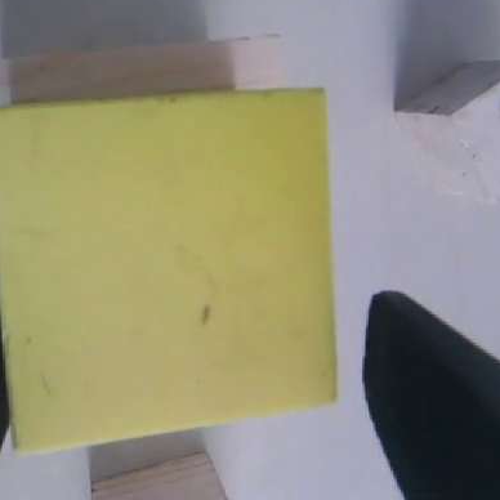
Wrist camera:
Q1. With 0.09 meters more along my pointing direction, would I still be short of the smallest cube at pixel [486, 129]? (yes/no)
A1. yes

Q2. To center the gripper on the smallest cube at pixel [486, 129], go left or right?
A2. right

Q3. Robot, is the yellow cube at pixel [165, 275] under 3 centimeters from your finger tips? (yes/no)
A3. yes

